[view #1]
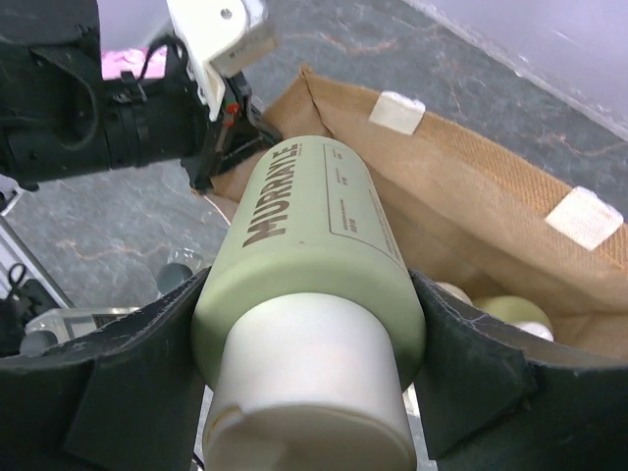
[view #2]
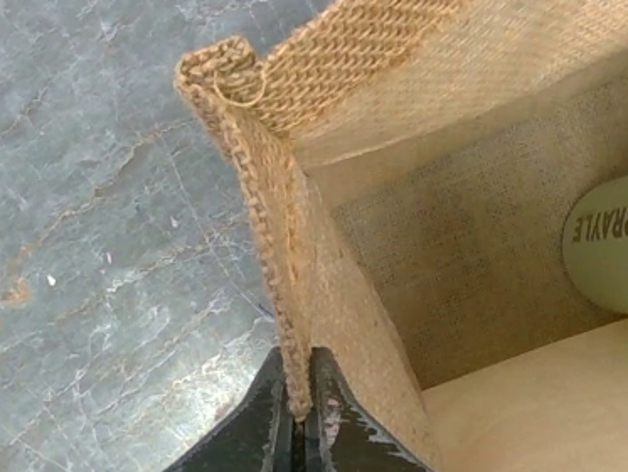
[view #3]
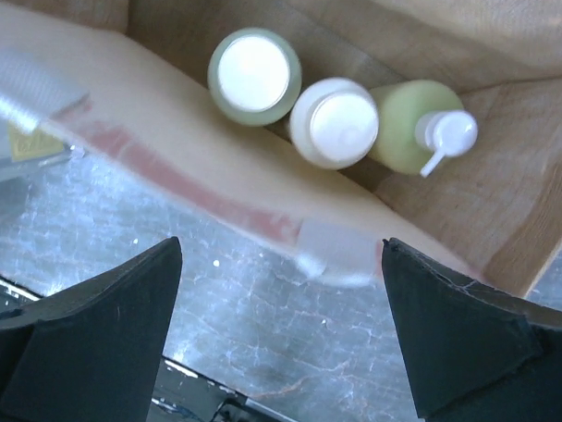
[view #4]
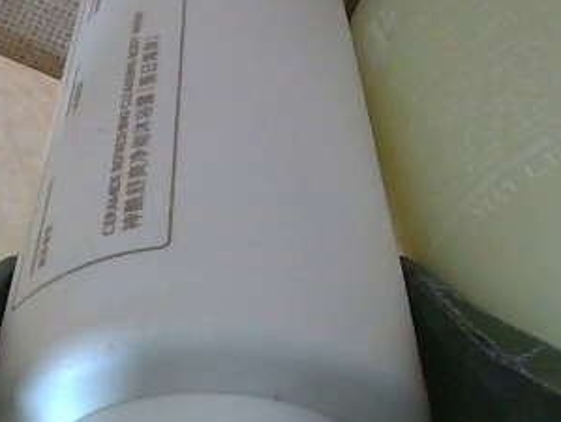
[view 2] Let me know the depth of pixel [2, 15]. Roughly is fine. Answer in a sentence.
As far as I can tell, pixel [2, 15] is 354 millimeters from the camera.
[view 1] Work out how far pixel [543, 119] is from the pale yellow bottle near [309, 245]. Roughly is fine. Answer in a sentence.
The pale yellow bottle near [309, 245] lies at a distance from pixel [543, 119] of about 545 millimeters.
